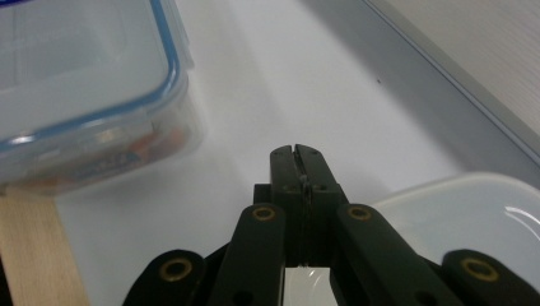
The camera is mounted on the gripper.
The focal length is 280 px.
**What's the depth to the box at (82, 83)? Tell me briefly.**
Roughly 195 mm.

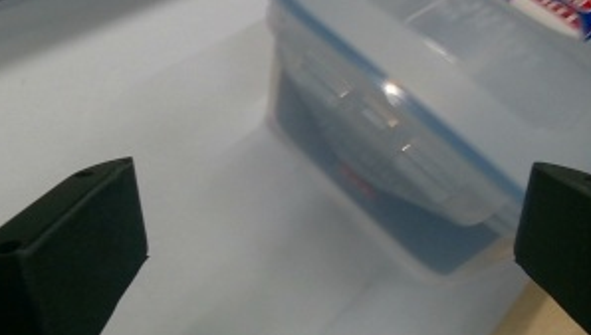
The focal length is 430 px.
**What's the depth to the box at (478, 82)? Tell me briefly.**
Roughly 132 mm.

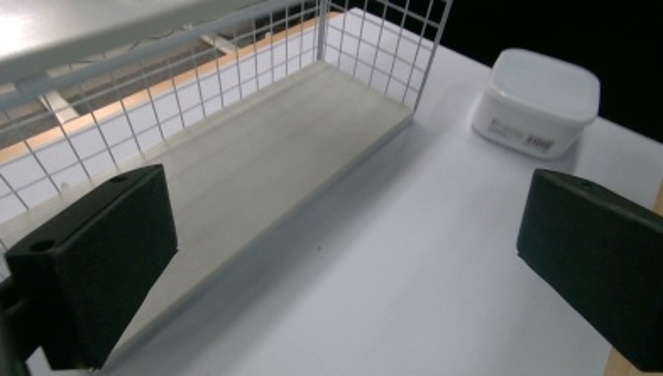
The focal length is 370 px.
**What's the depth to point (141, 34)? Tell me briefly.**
Roughly 141 mm.

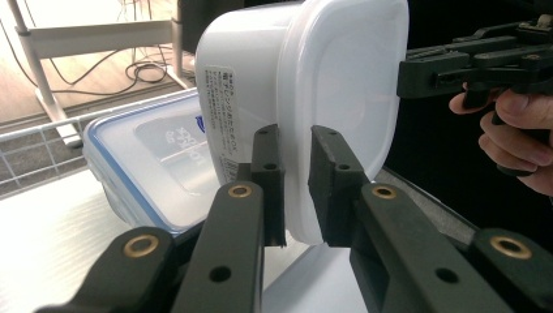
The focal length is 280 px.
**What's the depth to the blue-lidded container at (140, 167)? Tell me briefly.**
Roughly 181 mm.

